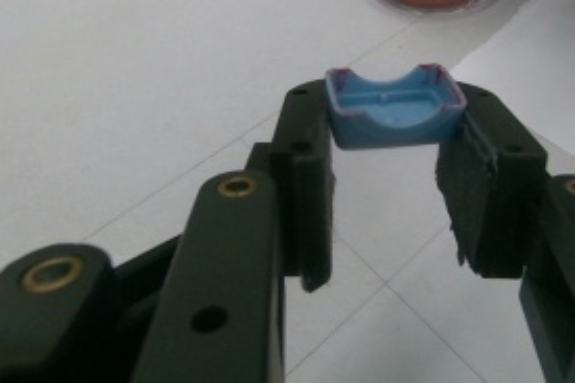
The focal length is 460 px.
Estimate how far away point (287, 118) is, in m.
0.096
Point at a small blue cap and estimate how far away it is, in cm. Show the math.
Position in the image: (394, 107)
Endpoints: (330, 110), (465, 104)
Size in pixels = √((465 − 330)² + (110 − 104)²) = 135 px
True size ≈ 3.1 cm
Depth = focal length × true size / size in pixels = 460 × 3.1 / 135 = 10.6 cm
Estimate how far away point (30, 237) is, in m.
0.175
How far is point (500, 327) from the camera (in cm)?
15.1
